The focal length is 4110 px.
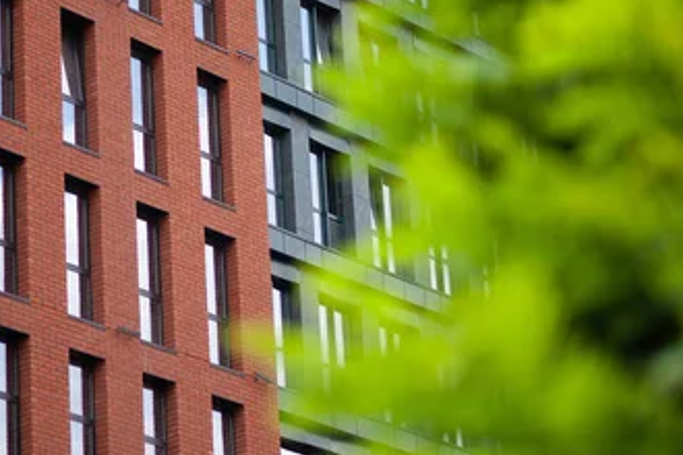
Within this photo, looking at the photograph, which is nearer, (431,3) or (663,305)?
(663,305)

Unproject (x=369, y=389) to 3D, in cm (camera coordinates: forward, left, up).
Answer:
(1009, -7, -40)

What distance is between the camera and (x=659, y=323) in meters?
10.9

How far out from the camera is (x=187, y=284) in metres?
68.5

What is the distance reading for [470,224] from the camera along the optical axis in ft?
33.9

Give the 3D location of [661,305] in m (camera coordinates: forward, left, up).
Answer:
(10.61, -0.82, -0.20)

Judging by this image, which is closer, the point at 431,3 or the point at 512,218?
the point at 512,218

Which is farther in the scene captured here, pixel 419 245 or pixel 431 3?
pixel 431 3

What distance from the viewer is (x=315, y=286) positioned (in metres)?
11.6

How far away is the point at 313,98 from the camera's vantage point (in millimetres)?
76035

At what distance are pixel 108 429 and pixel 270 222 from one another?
966cm

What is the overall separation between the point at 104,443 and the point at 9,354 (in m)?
2.31

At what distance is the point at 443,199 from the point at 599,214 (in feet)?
1.44

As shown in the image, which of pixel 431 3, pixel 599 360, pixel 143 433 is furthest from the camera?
pixel 143 433

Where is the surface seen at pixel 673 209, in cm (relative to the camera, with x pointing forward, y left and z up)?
(989, -80, 4)

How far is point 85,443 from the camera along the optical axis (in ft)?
211

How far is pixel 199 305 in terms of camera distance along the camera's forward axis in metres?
68.8

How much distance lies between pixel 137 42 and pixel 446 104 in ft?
192

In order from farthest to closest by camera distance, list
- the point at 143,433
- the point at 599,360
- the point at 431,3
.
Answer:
the point at 143,433, the point at 431,3, the point at 599,360

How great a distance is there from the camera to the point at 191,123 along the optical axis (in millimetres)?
70825

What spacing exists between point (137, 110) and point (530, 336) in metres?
60.5

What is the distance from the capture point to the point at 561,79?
11.6 metres

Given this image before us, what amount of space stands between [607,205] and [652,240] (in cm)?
21
